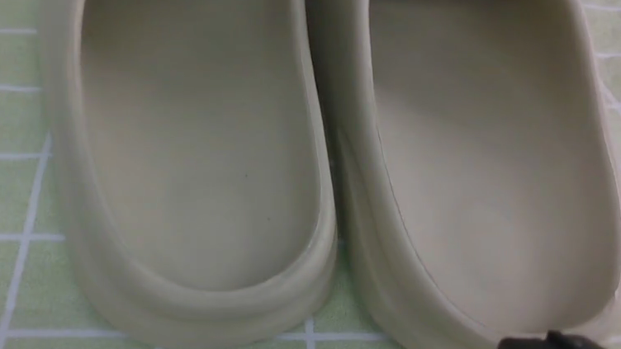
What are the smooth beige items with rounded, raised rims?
Shoes, like slip-on clogs
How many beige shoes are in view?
There are two beige shoes in view.
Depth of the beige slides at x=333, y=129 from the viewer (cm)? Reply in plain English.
Looking through the camera, the beige slides at x=333, y=129 are about 27 centimeters away.
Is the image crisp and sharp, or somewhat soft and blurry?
Somewhat soft and blurry
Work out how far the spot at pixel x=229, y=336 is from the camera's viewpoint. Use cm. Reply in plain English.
The photo places the spot at pixel x=229, y=336 at a depth of 22 centimeters.
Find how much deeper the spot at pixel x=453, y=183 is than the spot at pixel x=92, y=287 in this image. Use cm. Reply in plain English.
Along the depth axis, the spot at pixel x=453, y=183 lies beyond the spot at pixel x=92, y=287 by 5 centimeters.
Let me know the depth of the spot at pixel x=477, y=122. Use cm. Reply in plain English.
From where the picture was taken, the spot at pixel x=477, y=122 is about 29 centimeters away.
